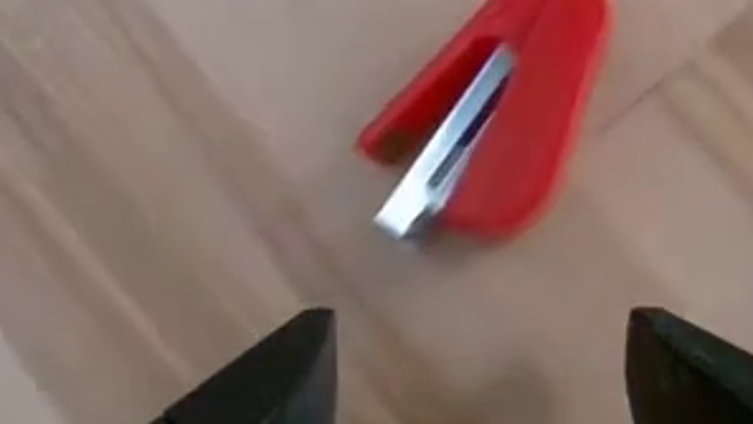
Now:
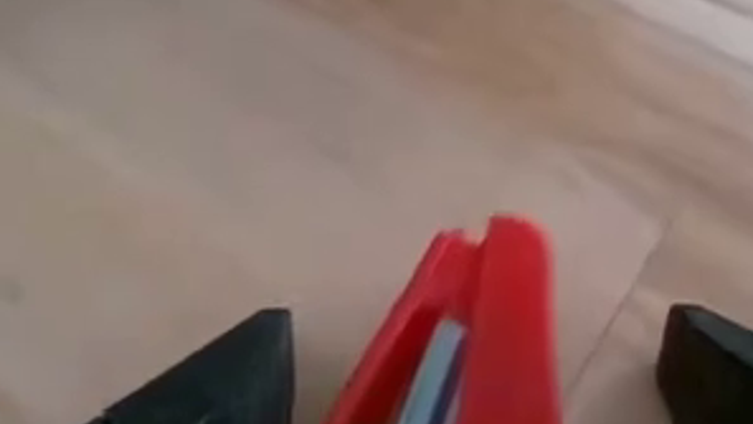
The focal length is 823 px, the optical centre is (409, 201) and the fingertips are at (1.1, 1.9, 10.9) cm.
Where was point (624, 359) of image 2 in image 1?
[667, 118]
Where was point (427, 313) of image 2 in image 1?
[487, 41]
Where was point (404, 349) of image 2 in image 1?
[461, 66]
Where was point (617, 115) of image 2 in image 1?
out of view
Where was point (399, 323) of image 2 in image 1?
[462, 44]
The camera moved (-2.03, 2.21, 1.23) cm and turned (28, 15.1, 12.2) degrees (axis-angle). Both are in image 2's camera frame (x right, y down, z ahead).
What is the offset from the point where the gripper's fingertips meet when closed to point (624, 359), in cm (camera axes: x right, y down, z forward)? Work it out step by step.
In image 1: (667, 118)
Lens distortion: small
Corrected for the turn = (667, 118) rotated by (-28, -15.1, -12.2) degrees = (469, 499)
Parallax in x = 469 - 624 = -155 px
Pixels from centre = 469 - 409 = 60 px
Depth = (focal length * move right - pixels from centre * move ahead) / parallax = (823 * (-2.03) - 60 * 1.23) / (-155) = (-1670.69 - 73.8) / (-155) = -1744.49 / (-155) = 11.3 cm
Right of the camera = (x - centre x) * depth / focal length = (624 - 409) * 11.3 / 823 = 3.0 cm
Down from the camera = (y - centre y) * depth / focal length = (359 - 201) * 11.3 / 823 = 2.2 cm
From the fingertips = (right, down, depth) - fingertips = (3.0, 2.2, 11.3) - (1.1, 1.9, 10.9) = (1.9, 0.3, 0.4) cm
Would closing now pinch that exact spot? yes
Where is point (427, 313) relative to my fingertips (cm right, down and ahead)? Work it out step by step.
In image 1: (487, 41)
Lens distortion: small
Corrected for the turn = (487, 41) rotated by (-28, -15.1, -12.2) degrees = (273, 463)
Parallax in x = 273 - 427 = -154 px
Pixels from centre = 273 - 409 = -136 px
Depth = (focal length * move right - pixels from centre * move ahead) / parallax = (823 * (-2.03) - (-136) * 1.23) / (-154) = (-1670.69 - (-167.28)) / (-154) = -1503.41 / (-154) = 9.8 cm
Right of the camera = (x - centre x) * depth / focal length = (427 - 409) * 9.8 / 823 = 0.2 cm
Down from the camera = (y - centre y) * depth / focal length = (313 - 201) * 9.8 / 823 = 1.3 cm
From the fingertips = (right, down, depth) - fingertips = (0.2, 1.3, 9.8) - (1.1, 1.9, 10.9) = (-0.9, -0.6, -1.1) cm
Would closing now pinch that exact spot? yes
